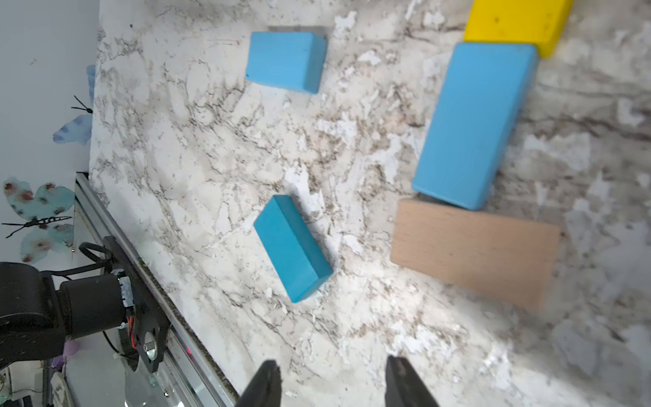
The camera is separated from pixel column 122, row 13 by thirty-eight centimetres.
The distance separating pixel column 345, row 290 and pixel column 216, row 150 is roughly sixteen centimetres.
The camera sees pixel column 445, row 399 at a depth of fourteen centimetres.
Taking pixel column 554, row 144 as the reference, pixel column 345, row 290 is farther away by six centimetres.
